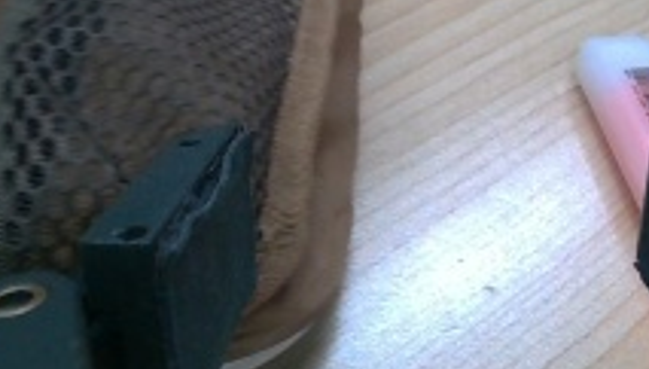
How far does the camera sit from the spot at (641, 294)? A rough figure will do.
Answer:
Approximately 15cm.
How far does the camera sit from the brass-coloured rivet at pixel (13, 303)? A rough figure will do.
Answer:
Approximately 8cm.
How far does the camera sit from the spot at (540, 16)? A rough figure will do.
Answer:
Approximately 21cm.
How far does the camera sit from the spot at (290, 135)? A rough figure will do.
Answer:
Approximately 13cm.
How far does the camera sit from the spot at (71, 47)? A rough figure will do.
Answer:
Approximately 12cm.
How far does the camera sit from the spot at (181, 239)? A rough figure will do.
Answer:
Approximately 8cm.
